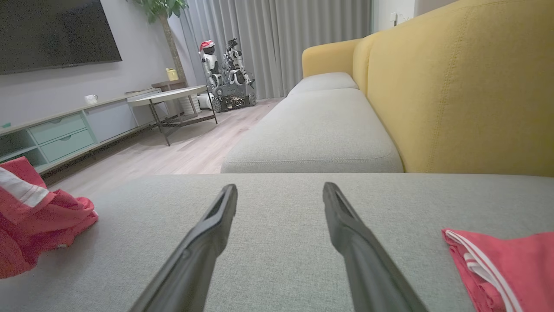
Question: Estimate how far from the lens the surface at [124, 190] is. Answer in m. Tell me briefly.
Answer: Around 0.54 metres.

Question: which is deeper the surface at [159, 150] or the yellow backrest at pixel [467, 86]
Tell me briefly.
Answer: It's the surface at [159, 150].

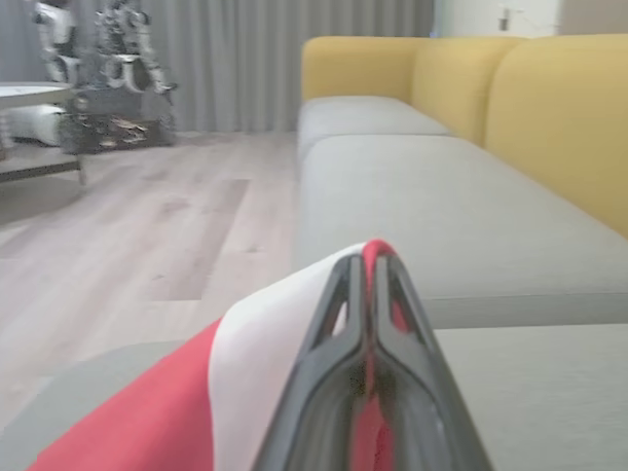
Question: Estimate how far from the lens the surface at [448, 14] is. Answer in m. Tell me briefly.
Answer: Around 3.14 metres.

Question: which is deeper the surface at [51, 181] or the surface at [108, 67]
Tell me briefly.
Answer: It's the surface at [108, 67].

